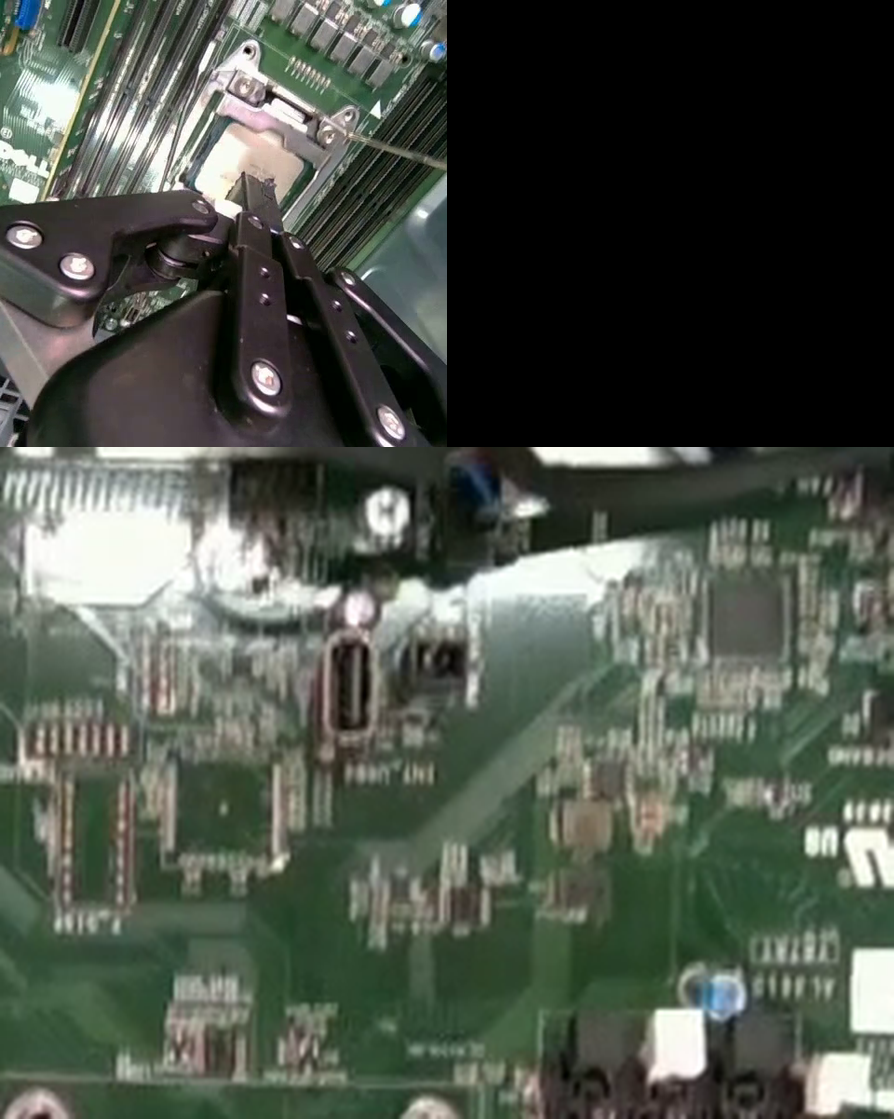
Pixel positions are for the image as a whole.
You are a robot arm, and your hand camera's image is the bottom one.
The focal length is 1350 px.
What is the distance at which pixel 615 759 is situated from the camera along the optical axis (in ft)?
0.662

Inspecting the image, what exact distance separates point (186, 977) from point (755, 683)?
0.300 ft

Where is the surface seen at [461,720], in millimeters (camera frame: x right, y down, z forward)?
(2, -8, 199)

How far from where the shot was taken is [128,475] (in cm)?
19.6

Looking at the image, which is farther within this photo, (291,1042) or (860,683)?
(860,683)

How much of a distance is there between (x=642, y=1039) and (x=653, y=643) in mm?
57

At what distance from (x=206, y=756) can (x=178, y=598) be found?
0.075 feet

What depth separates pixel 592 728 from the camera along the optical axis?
20.2cm

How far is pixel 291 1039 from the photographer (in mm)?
189

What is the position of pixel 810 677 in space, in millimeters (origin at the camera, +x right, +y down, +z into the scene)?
(51, -14, 209)

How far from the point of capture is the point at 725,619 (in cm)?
20.8

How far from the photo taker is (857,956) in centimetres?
20.4

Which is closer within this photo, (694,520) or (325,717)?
(325,717)

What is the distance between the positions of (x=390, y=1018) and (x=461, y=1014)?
0.033 ft

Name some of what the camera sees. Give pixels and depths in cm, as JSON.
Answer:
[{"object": "green motherboard", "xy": [227, 848], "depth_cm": 19.1}]

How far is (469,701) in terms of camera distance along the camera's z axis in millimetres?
200

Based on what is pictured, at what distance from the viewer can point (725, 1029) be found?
18.9 cm
